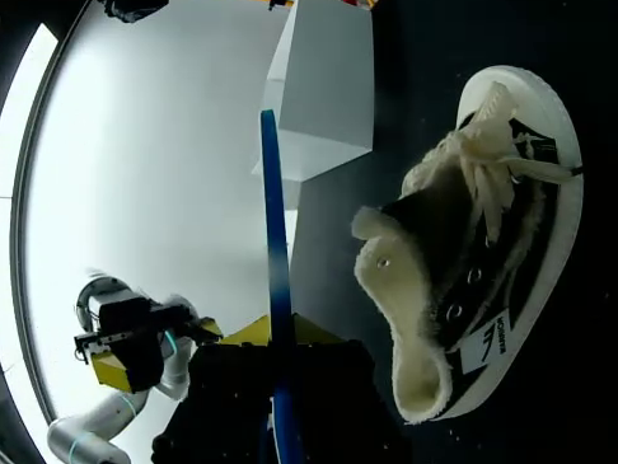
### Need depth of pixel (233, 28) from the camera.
1.404 m.

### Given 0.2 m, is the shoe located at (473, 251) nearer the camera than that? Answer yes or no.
Yes.

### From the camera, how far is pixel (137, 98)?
1.286 m.

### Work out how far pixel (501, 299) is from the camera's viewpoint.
0.111 m.

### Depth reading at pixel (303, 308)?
0.596 m.

